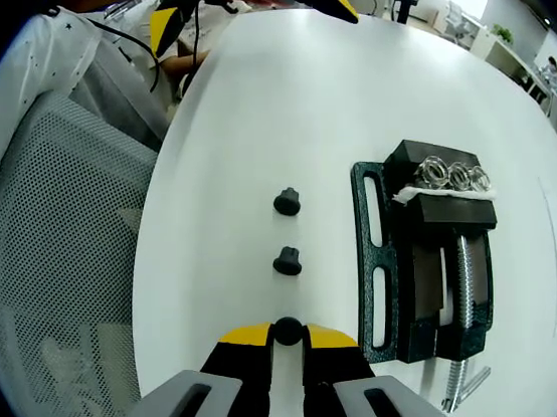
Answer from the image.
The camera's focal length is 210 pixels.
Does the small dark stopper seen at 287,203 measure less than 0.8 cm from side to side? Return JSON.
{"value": false}
